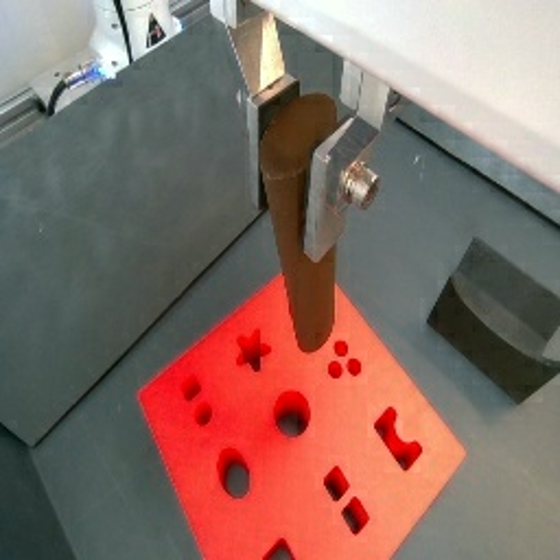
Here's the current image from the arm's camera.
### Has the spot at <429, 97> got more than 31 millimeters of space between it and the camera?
Yep

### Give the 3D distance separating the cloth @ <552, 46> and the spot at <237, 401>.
I can't see the cloth here.

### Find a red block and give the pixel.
<228, 429>

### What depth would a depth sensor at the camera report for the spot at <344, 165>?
Around 110 millimeters

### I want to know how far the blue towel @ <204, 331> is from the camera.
I don't see a blue towel.

